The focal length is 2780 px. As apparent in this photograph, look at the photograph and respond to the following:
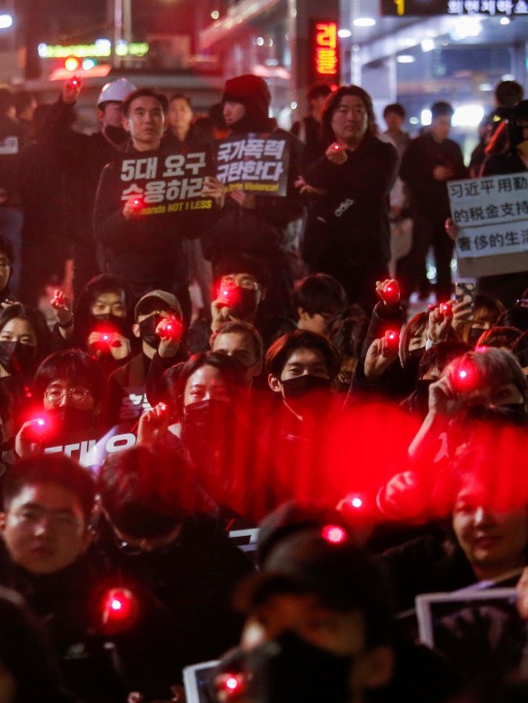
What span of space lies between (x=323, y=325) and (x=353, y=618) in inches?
348

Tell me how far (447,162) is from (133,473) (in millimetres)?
14309

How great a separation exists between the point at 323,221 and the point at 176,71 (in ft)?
59.8

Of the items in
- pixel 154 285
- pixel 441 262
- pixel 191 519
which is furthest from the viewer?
pixel 441 262

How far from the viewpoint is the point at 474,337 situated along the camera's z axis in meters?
13.7

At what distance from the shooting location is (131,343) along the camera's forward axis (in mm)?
12546

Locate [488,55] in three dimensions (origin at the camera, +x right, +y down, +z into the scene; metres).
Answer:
(2.75, -3.63, 34.14)

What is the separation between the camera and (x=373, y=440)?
9.80 m

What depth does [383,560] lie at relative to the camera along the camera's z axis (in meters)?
7.10

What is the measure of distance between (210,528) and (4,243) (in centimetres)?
577

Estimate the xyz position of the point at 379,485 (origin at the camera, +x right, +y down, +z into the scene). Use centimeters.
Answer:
(37, 43, 897)

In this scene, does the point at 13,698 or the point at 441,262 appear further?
the point at 441,262

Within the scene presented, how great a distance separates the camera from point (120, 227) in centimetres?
1532

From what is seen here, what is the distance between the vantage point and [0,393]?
9.00 m

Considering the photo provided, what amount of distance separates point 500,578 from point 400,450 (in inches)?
103

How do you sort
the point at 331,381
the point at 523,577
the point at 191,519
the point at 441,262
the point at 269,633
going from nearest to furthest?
1. the point at 269,633
2. the point at 523,577
3. the point at 191,519
4. the point at 331,381
5. the point at 441,262

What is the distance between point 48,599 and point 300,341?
130 inches

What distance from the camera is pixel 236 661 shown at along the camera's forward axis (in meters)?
5.73

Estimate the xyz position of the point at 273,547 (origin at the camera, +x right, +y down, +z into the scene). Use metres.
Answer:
(0.02, 0.41, 5.76)

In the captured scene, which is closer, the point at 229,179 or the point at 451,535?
the point at 451,535

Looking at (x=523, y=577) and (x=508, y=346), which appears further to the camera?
(x=508, y=346)

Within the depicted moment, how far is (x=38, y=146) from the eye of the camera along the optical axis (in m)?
17.2

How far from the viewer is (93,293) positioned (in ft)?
42.6
